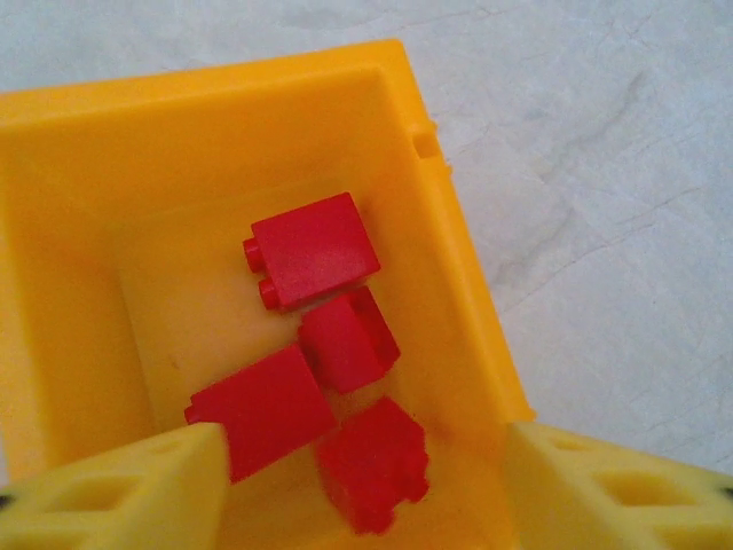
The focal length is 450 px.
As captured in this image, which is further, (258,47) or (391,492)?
(258,47)

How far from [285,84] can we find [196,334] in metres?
0.10

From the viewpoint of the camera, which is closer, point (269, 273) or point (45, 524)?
point (45, 524)

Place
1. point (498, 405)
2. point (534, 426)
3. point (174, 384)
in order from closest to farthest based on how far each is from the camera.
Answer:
point (534, 426) < point (498, 405) < point (174, 384)

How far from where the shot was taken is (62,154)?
11.9 cm

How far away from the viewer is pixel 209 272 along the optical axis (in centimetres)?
18.3

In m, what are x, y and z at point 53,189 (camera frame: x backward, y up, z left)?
(-0.129, 0.025, 0.089)

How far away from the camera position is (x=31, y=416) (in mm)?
96

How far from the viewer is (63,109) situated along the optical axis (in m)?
0.11

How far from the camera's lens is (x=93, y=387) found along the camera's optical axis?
12.5 centimetres

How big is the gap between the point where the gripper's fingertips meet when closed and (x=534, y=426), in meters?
0.03

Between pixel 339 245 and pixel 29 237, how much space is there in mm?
92

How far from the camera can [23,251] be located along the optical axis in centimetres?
10.8

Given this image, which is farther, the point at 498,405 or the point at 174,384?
the point at 174,384

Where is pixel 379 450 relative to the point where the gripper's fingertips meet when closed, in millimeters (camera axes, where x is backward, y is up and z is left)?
(-62, -25, -6)

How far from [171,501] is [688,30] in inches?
13.43

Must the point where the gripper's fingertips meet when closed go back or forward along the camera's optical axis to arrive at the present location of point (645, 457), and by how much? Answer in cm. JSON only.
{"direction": "back", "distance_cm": 2.1}

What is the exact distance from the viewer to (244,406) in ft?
0.48

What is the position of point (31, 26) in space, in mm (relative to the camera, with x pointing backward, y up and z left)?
(-188, 105, 138)

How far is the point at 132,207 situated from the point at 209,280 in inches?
1.54

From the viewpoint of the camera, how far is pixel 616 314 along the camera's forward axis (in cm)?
22.0

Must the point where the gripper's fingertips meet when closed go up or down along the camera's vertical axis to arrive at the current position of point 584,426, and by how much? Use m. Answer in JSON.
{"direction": "down", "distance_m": 0.035}

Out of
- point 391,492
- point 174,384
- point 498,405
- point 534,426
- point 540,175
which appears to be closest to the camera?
point 534,426

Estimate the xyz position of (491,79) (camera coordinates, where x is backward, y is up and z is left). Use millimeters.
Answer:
(-228, 100, -67)

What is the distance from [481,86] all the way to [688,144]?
0.12 meters

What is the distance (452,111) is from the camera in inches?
8.67

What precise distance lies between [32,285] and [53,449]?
3.9 centimetres
